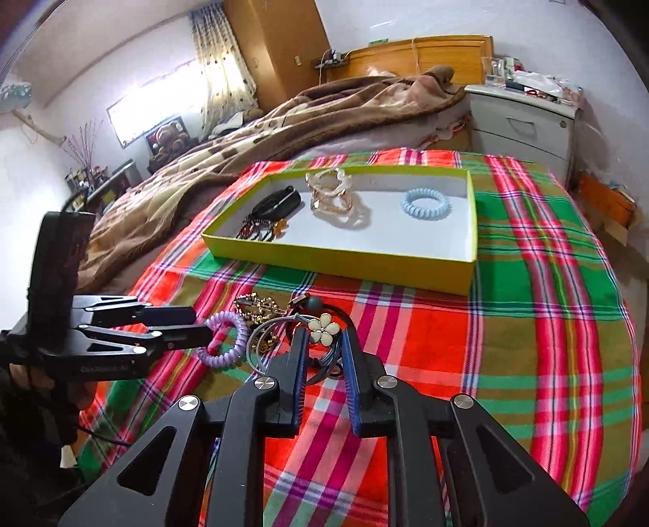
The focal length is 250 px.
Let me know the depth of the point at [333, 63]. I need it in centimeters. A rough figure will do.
141

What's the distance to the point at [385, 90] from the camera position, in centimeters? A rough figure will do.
87

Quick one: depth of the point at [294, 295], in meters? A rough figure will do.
0.20

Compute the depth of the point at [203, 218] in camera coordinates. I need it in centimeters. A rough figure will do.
38

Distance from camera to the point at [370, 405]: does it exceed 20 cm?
no

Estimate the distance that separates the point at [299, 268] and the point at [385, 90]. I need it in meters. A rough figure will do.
1.08

